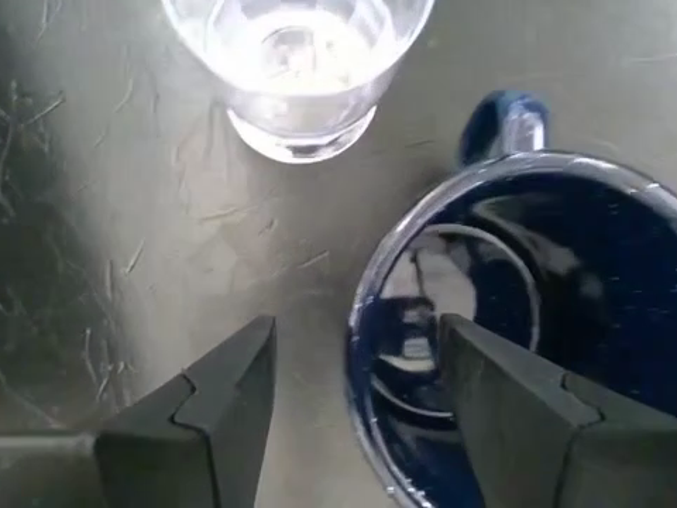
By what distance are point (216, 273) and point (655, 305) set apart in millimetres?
154

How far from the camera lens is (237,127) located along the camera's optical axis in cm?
18.9

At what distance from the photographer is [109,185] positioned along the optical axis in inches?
7.36

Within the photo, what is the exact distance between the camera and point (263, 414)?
0.290ft

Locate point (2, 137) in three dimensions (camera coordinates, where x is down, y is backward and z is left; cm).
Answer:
(-4.9, -18.4, 14.1)

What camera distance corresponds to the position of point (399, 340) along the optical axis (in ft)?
0.617

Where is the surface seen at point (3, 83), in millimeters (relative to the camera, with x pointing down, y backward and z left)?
(-72, -185, 141)

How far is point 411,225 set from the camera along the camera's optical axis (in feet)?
0.383

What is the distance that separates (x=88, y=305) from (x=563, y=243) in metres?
0.187

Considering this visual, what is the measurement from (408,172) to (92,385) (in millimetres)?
160

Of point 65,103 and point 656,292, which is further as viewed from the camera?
point 65,103

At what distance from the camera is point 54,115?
18.6cm

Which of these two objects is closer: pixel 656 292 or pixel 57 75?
pixel 656 292

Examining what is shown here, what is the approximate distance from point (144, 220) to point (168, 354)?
2.24 inches

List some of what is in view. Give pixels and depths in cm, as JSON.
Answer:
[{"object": "navy mug", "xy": [569, 323], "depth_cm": 17.6}]

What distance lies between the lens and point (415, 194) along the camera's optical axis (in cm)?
19.8

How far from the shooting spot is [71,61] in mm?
188

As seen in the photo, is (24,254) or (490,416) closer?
(490,416)
